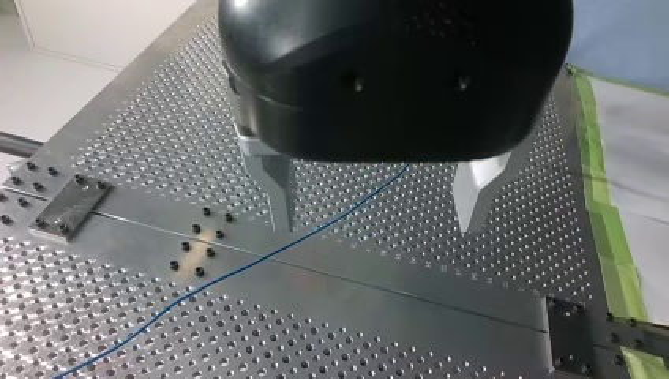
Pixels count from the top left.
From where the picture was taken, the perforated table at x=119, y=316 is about 511 millimeters away.
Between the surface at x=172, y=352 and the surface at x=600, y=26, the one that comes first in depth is the surface at x=172, y=352.
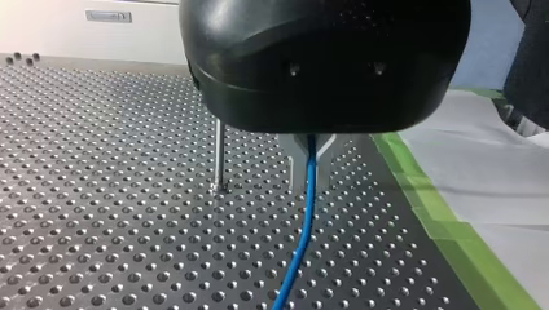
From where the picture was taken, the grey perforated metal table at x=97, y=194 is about 365 millimeters away.
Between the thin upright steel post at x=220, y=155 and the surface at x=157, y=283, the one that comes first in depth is the surface at x=157, y=283.
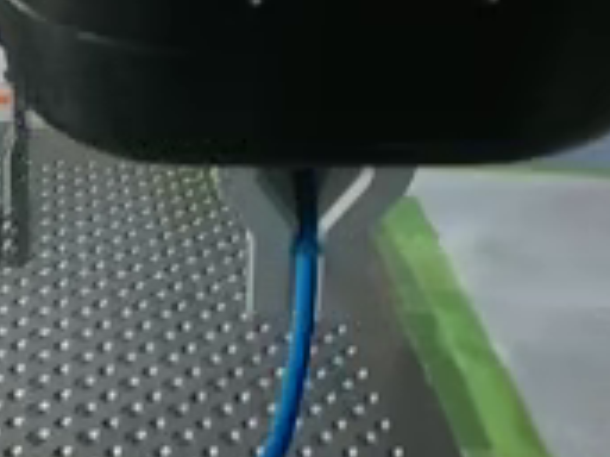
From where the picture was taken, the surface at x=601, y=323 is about 612 millimeters away.
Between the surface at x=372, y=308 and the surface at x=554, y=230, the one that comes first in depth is the surface at x=372, y=308.
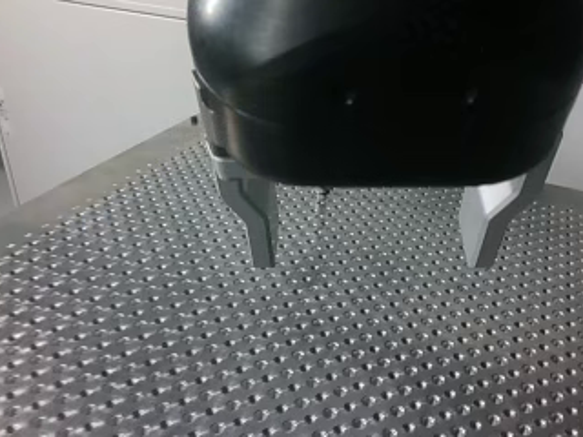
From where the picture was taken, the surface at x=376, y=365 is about 394 millimeters away.
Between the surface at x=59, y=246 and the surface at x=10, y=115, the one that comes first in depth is the surface at x=59, y=246.
